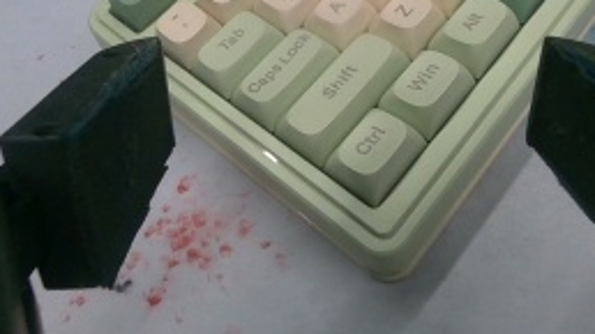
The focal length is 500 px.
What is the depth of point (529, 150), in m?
0.15
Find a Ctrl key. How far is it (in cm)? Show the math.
Pixel: (377, 153)
Edges: (349, 187), (400, 122)
Size in the image = √((400 - 349)² + (187 - 122)²) = 83 px
Actual size ≈ 2.1 cm
Distance = focal length × actual size / size in the image = 500 × 2.1 / 83 = 12.7 cm
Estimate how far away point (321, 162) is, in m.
0.13
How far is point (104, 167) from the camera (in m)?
0.08
